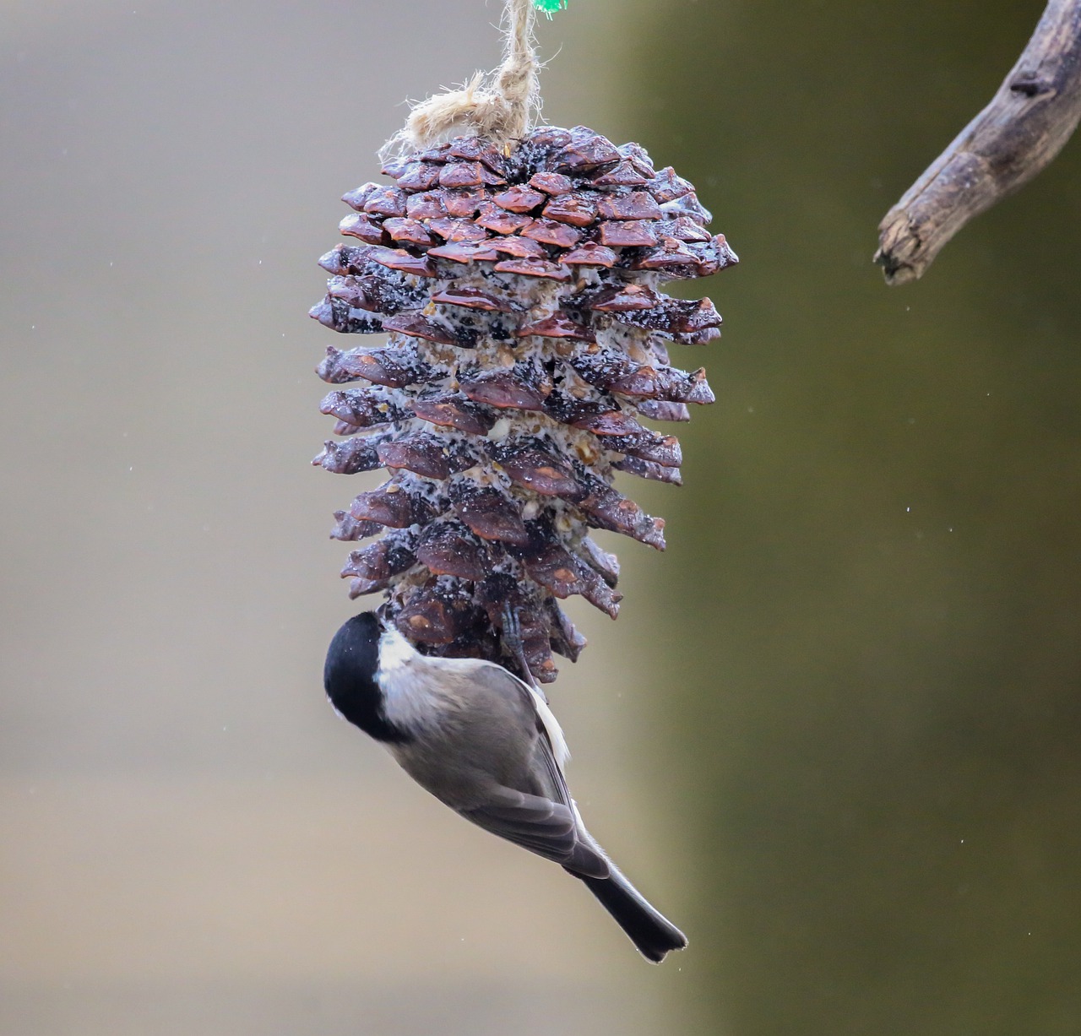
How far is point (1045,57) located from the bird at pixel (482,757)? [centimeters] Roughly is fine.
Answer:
Around 21 cm.
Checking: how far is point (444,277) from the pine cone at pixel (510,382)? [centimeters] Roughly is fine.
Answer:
Around 3 cm.
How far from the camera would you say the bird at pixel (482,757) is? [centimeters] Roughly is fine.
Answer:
Around 37 cm.
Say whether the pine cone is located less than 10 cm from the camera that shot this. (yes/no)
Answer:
No.
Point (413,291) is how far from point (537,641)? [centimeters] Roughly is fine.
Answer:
Around 8 cm.
